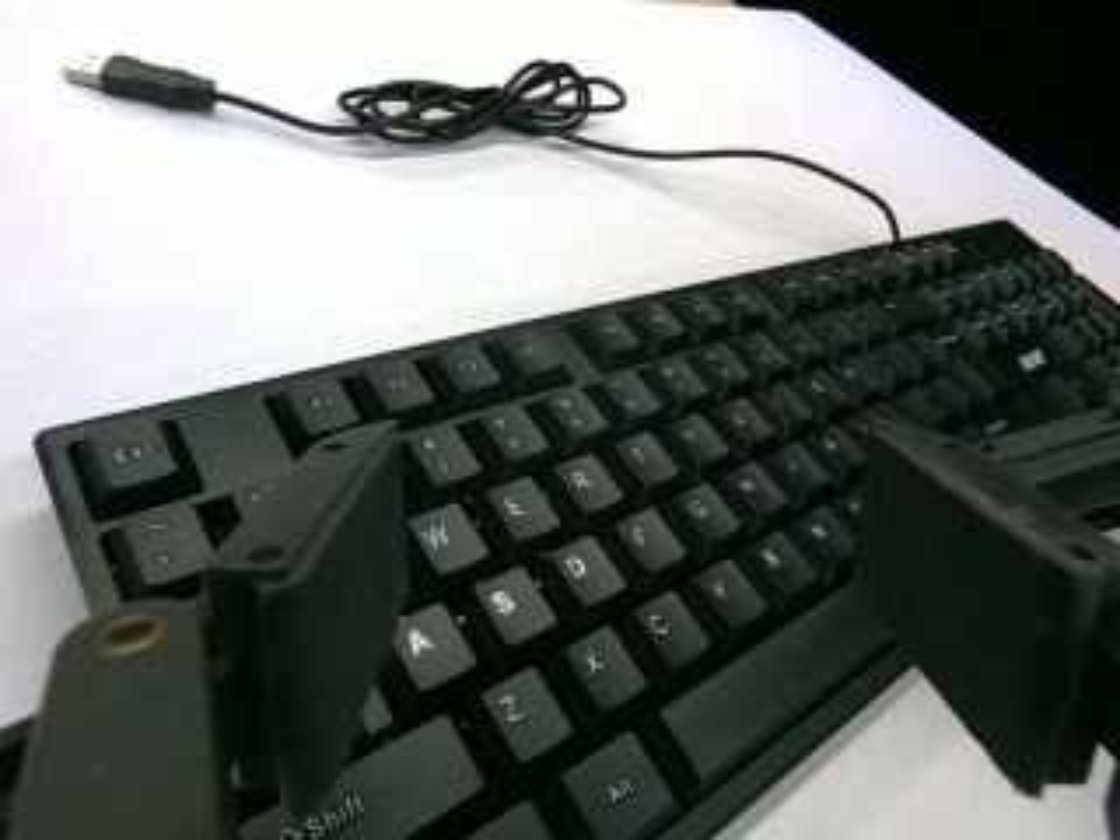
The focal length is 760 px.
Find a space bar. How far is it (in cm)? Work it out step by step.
Position in the image: (729, 715)
Opposite edges: (742, 659), (790, 724)
Size in pixels = sqrt((790 - 742)^2 + (724 - 659)^2) = 81 px
Actual size: about 1.6 cm
Distance from the camera = focal length * actual size / size in pixels = 760 * 1.6 / 81 = 15.0 cm
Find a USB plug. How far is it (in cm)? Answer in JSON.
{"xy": [124, 78], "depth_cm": 25.4}
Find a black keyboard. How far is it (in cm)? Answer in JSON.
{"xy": [642, 645], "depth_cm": 15.8}
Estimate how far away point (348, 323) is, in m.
0.22
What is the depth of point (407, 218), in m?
0.26
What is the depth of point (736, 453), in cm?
20.6
